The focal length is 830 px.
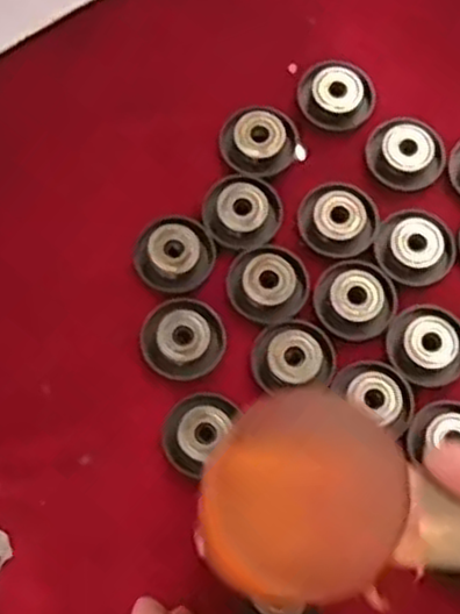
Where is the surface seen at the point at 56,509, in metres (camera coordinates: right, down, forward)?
(-0.067, 0.078, 0.317)

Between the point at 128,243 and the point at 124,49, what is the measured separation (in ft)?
0.30

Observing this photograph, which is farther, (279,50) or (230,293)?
(279,50)

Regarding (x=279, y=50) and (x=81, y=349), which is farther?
(x=279, y=50)

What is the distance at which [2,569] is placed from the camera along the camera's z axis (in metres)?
0.31

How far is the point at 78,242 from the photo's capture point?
13.77 inches

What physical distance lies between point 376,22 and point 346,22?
14mm

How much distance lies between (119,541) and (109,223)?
13.1 cm

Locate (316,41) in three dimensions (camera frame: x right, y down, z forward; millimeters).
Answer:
(39, -120, 386)

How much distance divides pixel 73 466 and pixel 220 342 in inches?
2.99

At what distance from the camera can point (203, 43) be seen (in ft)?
1.25

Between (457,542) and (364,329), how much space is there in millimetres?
117

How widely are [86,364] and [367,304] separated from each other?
0.12 m

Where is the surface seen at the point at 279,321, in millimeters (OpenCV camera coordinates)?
(20, 6, 338)

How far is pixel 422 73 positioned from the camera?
0.38 metres

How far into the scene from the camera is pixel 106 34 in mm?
380

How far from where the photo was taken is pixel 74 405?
0.33 meters

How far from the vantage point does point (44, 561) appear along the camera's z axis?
0.31 metres

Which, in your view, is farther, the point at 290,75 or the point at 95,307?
the point at 290,75

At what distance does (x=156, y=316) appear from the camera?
13.32 inches

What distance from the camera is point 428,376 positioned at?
1.097 feet
